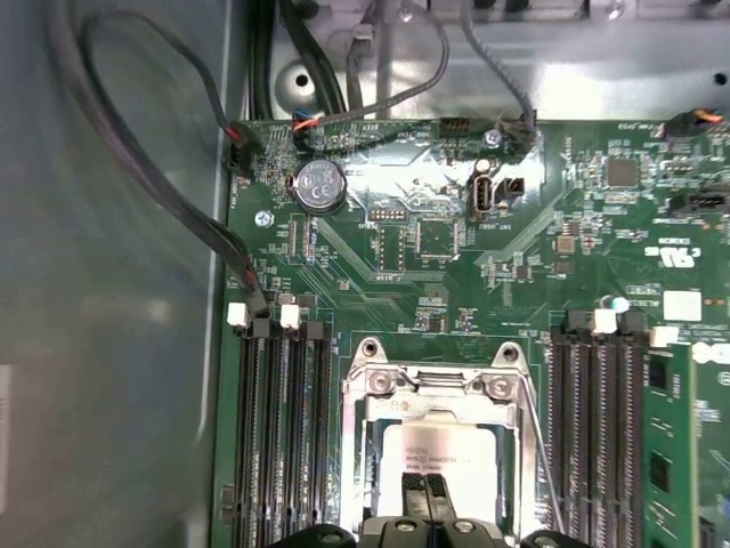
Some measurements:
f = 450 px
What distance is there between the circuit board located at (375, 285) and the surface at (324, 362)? ~3.7 centimetres.
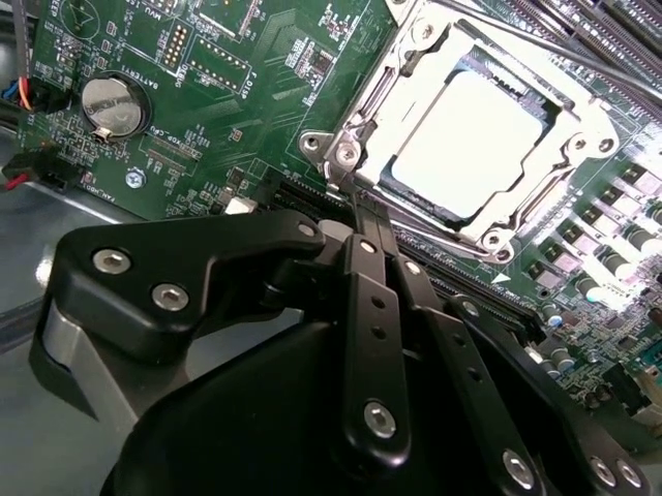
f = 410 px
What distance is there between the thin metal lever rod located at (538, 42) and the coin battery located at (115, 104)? ~14.2 centimetres.
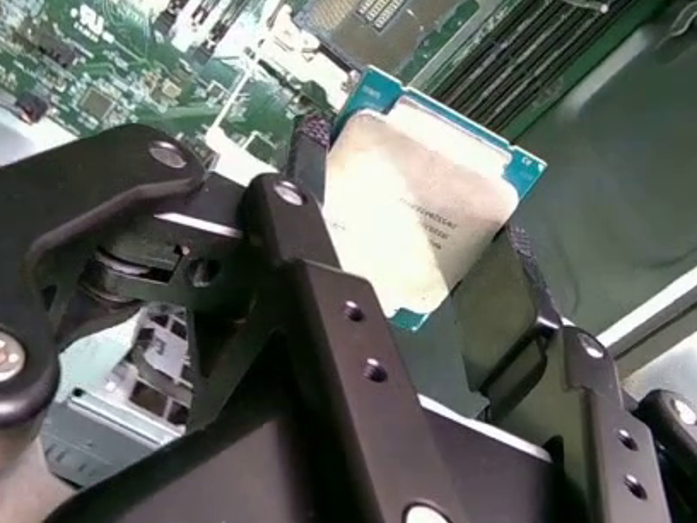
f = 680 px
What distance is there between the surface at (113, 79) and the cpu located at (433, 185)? ~21.5 centimetres.
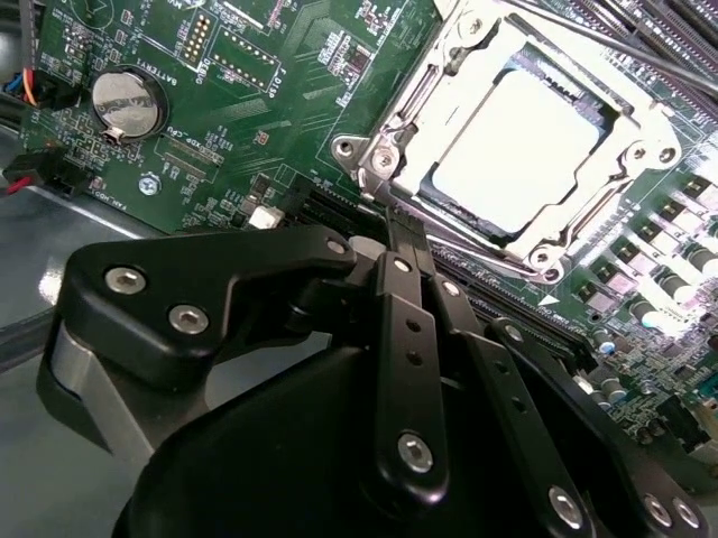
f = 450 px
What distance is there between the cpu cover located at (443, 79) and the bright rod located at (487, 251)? ~6.4 centimetres.
